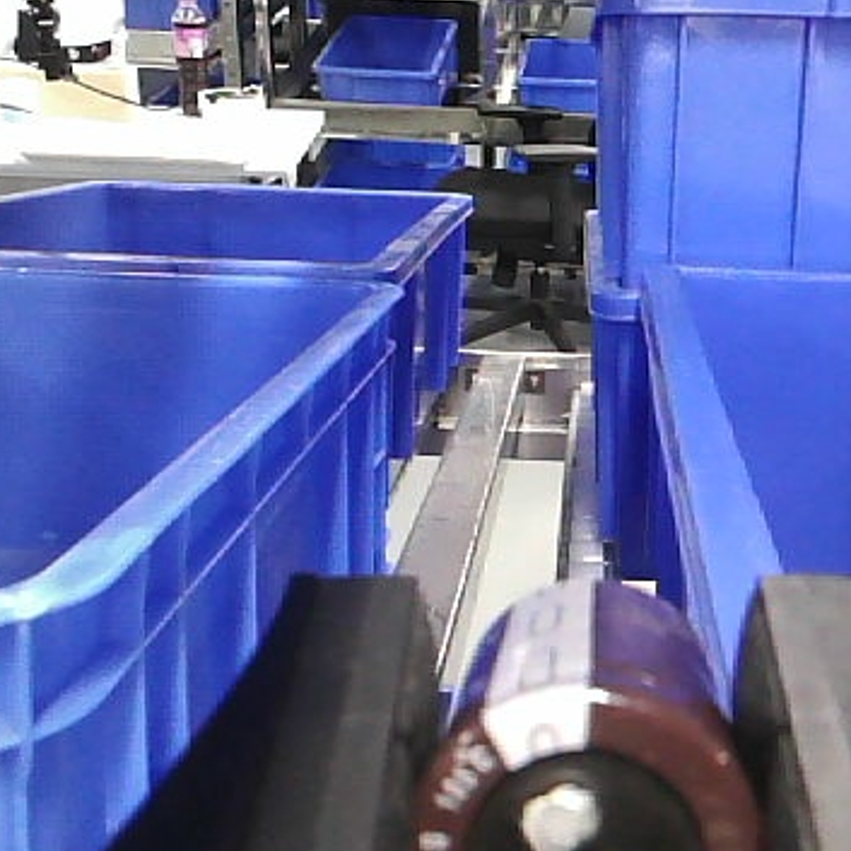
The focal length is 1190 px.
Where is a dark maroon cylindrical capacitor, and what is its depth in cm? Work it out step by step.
Position in the image: (587, 803)
Opposite edges: (430, 767), (738, 767)
Apparent span = 738 - 430 = 308 px
Physical span ≈ 2.4 cm
Depth = focal length × physical span / apparent span = 1190 × 2.4 / 308 = 9.3 cm
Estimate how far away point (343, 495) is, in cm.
53.0
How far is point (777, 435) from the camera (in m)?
0.63
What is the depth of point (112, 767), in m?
0.28
